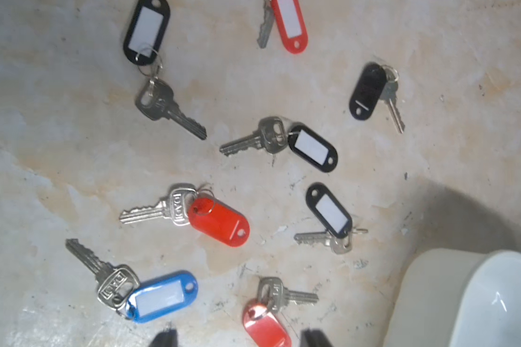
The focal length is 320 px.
In this photo, which way must the small silver metal key at (160, 106) travel vertically to reach the blue tag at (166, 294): up or down?
[a] down [b] up
-> a
With the black-tagged key at (323, 202) as the reference, is the small silver metal key at (160, 106) to its left or right in the image?
[a] right [b] left
-> b
Assess: is the blue tag narrow enough for a finger spread of 0.01 meters?
[a] Yes [b] No
-> b
Which way across the photo must the black-tagged key at (323, 202) be dragged so that it reaches the blue tag? Select right or left.
[a] left [b] right
-> a
If someone slid the black-tagged key at (323, 202) over to the small silver metal key at (160, 106), would it travel up or down in the frame?
[a] up [b] down
-> a
